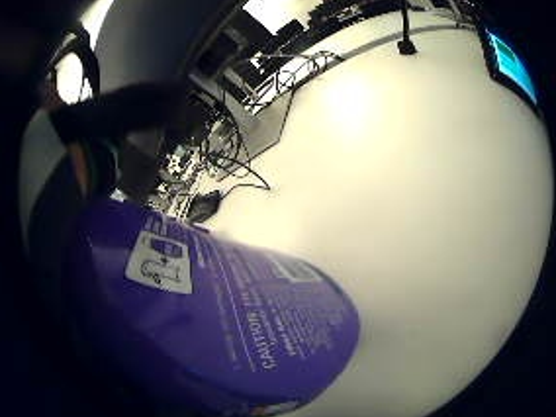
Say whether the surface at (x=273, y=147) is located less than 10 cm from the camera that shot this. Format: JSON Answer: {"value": false}
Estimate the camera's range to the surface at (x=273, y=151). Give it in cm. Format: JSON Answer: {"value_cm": 25.9}
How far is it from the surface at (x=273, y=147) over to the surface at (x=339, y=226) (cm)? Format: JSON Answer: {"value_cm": 20.3}
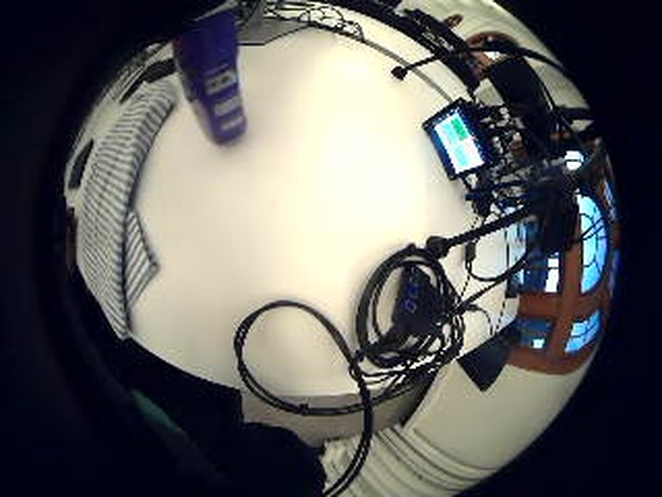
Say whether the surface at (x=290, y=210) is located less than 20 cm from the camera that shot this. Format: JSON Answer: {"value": true}
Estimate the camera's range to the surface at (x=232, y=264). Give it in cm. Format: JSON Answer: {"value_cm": 14.4}
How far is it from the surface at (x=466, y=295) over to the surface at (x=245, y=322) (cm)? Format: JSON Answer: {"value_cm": 41.2}
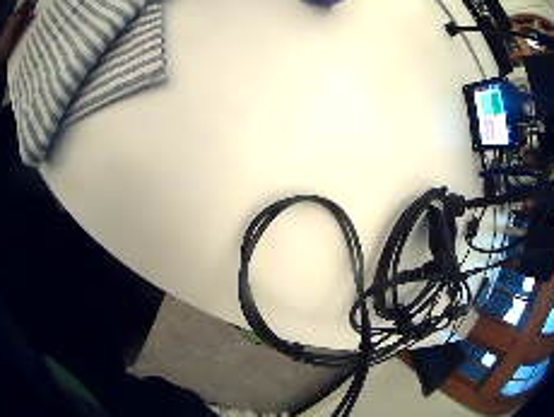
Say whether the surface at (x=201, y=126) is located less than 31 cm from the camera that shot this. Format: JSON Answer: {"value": true}
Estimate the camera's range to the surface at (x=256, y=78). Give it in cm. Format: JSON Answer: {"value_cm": 12.6}
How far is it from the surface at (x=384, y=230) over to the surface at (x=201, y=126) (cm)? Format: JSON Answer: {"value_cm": 20.4}
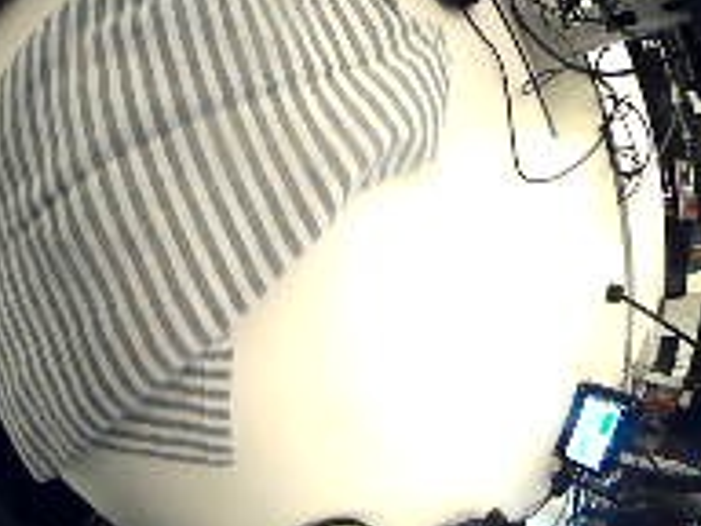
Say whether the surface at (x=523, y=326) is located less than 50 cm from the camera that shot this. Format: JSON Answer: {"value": true}
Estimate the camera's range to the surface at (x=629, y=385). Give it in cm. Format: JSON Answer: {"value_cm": 38.9}
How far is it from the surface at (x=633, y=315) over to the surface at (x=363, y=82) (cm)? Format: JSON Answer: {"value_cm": 64.4}
